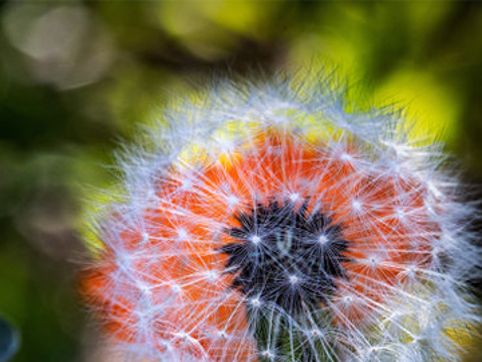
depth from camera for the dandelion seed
~14.6 centimetres
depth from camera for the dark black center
~14.6 centimetres
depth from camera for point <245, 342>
~14.9 centimetres
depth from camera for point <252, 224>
~14.9 centimetres
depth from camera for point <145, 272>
~15.6 centimetres
